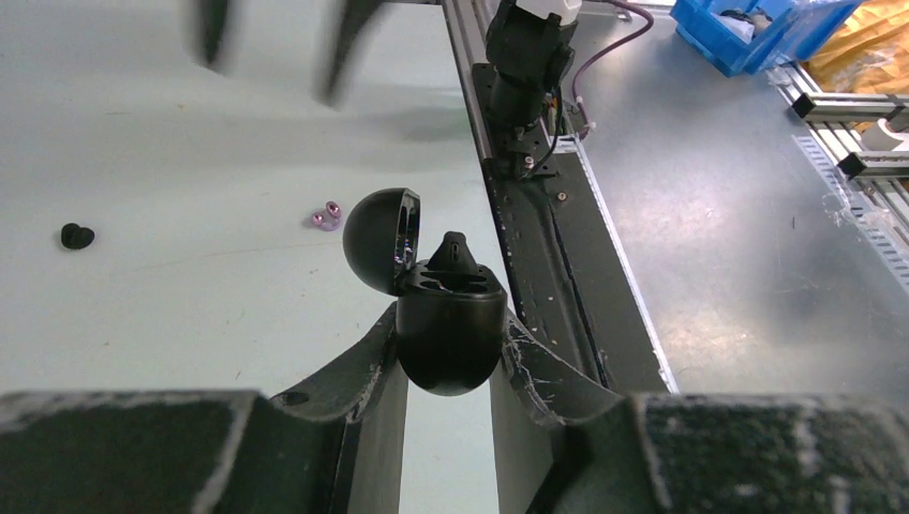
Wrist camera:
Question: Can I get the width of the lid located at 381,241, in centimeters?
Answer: 1.7 cm

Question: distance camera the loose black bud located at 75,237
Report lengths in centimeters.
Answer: 39.9 cm

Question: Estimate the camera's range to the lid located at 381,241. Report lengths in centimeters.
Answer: 9.7 cm

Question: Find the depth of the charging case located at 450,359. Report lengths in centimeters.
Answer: 9.4 cm

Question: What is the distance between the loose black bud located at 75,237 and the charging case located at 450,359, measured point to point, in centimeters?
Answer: 45.3 cm

